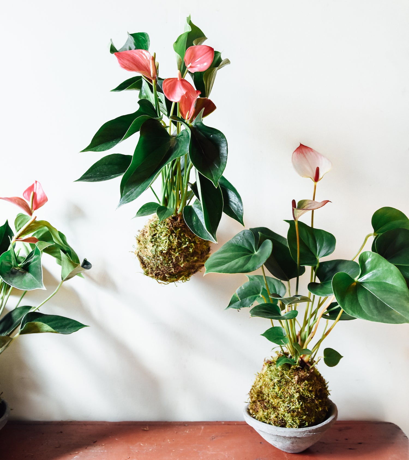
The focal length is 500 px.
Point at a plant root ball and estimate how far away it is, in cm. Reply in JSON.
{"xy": [289, 395], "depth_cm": 75.1}
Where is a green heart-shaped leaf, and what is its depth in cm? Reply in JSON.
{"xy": [238, 255], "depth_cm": 73.5}
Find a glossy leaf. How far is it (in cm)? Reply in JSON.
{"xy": [151, 158], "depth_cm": 66.1}
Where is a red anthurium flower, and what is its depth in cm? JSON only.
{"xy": [138, 62], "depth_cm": 67.3}
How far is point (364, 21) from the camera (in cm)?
85.5
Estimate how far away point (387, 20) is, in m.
0.853
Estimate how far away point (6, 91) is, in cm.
88.4
